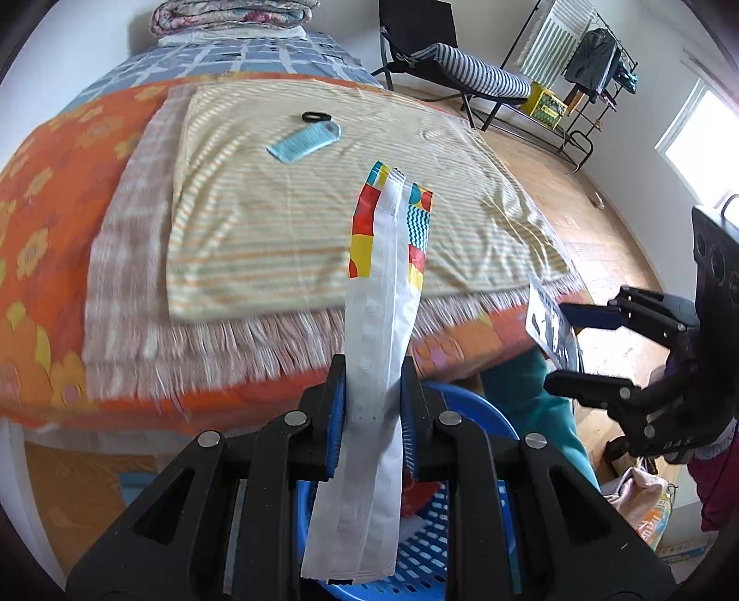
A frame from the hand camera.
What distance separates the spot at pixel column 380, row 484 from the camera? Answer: 8.7 cm
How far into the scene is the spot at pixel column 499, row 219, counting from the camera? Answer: 35.2 cm
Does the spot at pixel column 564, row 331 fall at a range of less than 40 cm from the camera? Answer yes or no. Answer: yes
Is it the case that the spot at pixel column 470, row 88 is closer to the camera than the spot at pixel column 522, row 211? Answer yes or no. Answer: no
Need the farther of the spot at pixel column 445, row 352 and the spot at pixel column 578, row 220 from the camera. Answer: the spot at pixel column 578, row 220
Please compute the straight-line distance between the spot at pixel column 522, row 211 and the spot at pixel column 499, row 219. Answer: 10.5 cm
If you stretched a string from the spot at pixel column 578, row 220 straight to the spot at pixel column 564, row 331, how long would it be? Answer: 175.3 cm
